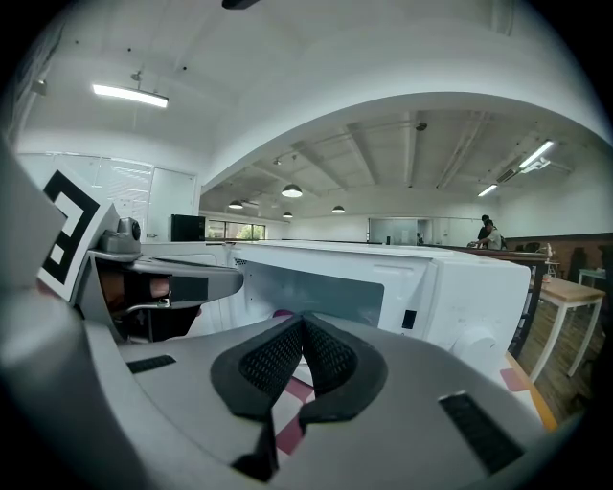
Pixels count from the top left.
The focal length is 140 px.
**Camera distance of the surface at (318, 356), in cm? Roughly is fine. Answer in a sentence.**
The camera is separated from the surface at (318, 356) by 8 cm.

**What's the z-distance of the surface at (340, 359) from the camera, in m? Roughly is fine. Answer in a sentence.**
The surface at (340, 359) sits 0.06 m from the camera.

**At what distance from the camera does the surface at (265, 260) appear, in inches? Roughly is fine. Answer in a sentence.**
The surface at (265, 260) lies at roughly 10 in from the camera.

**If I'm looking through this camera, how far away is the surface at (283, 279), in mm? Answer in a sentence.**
The depth of the surface at (283, 279) is 482 mm.

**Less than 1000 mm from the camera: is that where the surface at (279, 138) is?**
Nope.

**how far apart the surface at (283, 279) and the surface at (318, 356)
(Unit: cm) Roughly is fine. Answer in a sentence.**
The real-world distance between the surface at (283, 279) and the surface at (318, 356) is approximately 41 cm.

